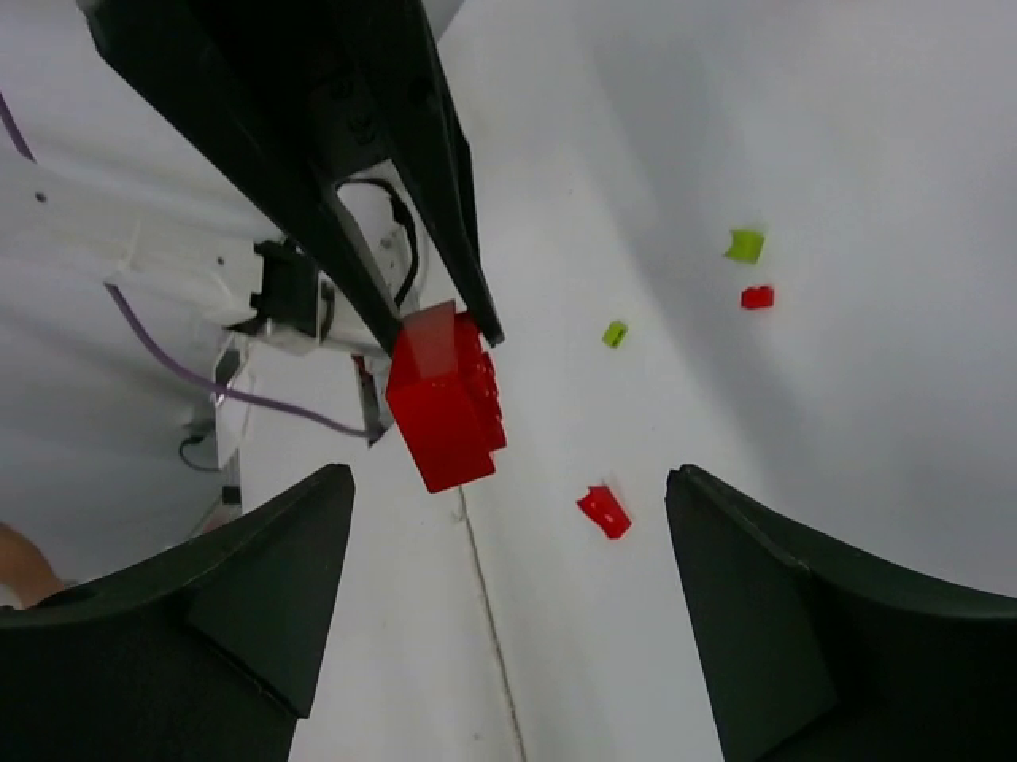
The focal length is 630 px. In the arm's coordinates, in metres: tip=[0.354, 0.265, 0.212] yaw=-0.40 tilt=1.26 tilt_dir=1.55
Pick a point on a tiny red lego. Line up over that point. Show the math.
Tiny red lego: pixel (442, 389)
Where the gripper would land: (868, 502)
Error right in the image: about -0.011 m
Error up in the image: about 0.023 m
Image right, in the arm's axes = (cos(yaw), sin(yaw)) = (cos(-0.40), sin(-0.40)) = (0.921, -0.389)
Image up, in the arm's axes = (-sin(yaw), cos(yaw)) = (0.389, 0.921)
Move = error right * image right + error up * image up = -0.011 * (0.921, -0.389) + 0.023 * (0.389, 0.921) = (-0.001, 0.025) m
Target = tip + move = (0.354, 0.265) + (-0.001, 0.025) = (0.353, 0.290) m
Distance to move = sqrt((-0.001)^2 + 0.025^2) = 0.025 m
Lined up already (within 0.02 m)? 0.025 >= 0.02, so no
